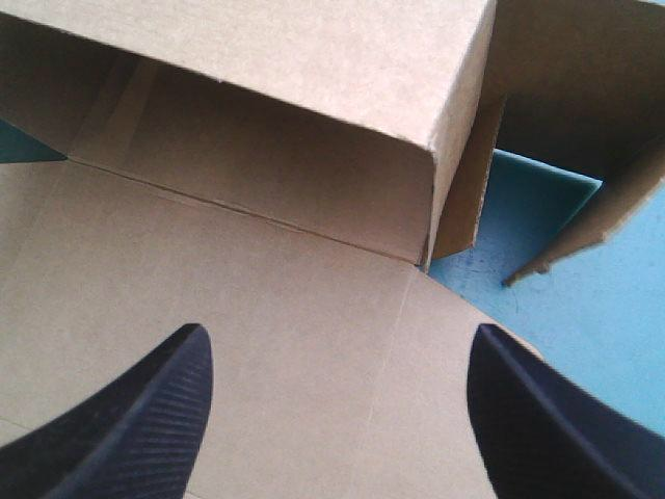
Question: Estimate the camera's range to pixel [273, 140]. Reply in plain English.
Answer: Pixel [273, 140] lies at roughly 37.9 centimeters from the camera.

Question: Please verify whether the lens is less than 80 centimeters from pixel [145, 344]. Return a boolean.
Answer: true

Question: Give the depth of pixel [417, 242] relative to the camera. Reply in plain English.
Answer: The distance from the camera to pixel [417, 242] is 35.2 centimeters.

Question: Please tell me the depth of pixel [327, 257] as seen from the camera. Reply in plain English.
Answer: From the look of it, pixel [327, 257] is 35.4 centimeters from the camera.

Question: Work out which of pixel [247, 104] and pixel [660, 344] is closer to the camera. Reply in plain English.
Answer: Comparing pixel [247, 104] with pixel [660, 344], the nearer to the camera is pixel [660, 344].

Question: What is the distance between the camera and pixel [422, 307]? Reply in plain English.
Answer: The distance from the camera to pixel [422, 307] comes out to 34.1 centimeters.

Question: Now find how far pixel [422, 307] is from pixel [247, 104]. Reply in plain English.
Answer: A straight line from pixel [247, 104] to pixel [422, 307] would be 19.7 centimeters long.

